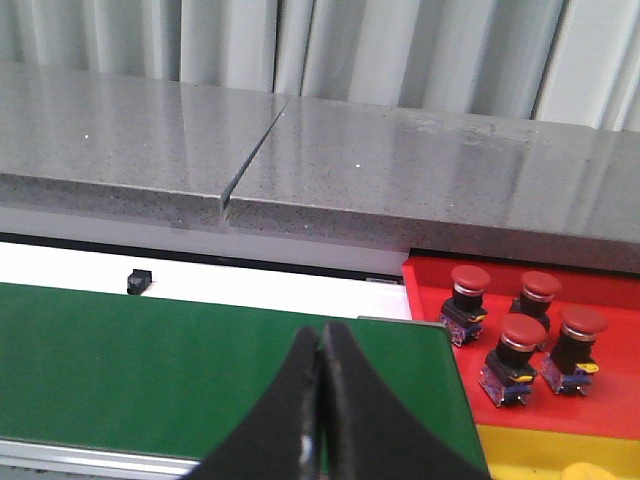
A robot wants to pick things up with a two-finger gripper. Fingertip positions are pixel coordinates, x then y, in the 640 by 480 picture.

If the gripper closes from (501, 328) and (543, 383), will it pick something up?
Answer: Yes

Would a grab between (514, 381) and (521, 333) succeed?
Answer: Yes

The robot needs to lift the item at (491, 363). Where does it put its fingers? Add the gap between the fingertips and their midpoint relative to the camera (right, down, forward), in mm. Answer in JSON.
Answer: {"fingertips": [[474, 359], [555, 352]], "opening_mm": 79, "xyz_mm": [168, 108, 420]}

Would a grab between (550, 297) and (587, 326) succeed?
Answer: No

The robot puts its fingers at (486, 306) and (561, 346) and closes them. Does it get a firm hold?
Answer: No

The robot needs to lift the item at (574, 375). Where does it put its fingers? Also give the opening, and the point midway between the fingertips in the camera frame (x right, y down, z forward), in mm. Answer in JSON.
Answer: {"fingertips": [[539, 332], [609, 361]], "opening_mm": 58, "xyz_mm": [227, 104, 439]}

